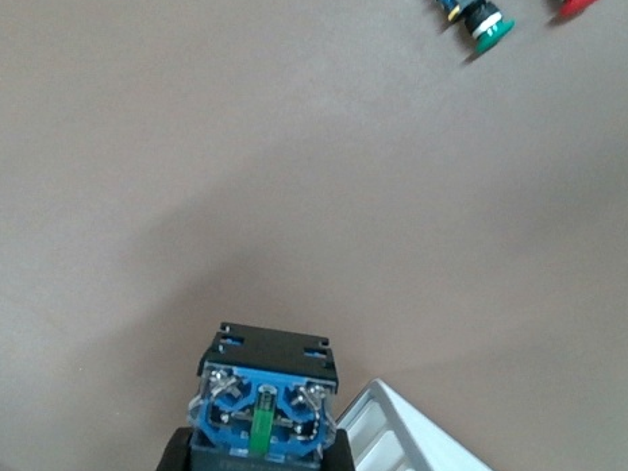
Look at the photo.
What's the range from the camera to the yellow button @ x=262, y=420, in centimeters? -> 13.0cm.
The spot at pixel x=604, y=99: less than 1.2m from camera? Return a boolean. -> True
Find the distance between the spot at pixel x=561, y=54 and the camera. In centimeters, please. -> 50.1cm.
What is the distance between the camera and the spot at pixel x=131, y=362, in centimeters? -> 49.6cm.
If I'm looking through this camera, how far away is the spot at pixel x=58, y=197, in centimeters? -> 48.3cm.
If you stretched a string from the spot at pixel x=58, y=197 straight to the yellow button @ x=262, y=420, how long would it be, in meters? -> 0.427m.
